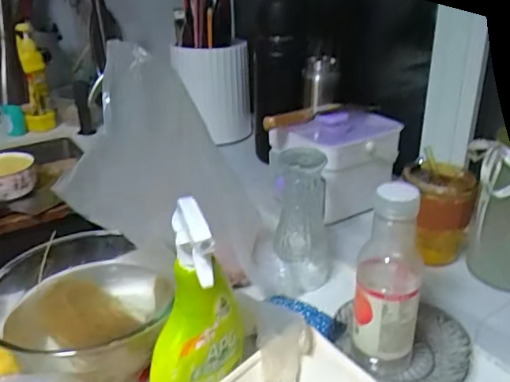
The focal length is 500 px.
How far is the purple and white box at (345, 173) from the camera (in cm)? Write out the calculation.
Edges: (269, 156), (397, 156)
True size ≈ 19.5 cm
Apparent size = 397 − 269 = 128 px
Depth = focal length × true size ÷ apparent size = 500 × 19.5 ÷ 128 = 76.2 cm
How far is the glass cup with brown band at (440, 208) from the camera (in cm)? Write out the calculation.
Edges: (431, 150), (456, 259)
True size ≈ 14.1 cm
Apparent size = √((456 − 431)² + (259 − 150)²) = 112 px
Depth = focal length × true size ÷ apparent size = 500 × 14.1 ÷ 112 = 62.9 cm
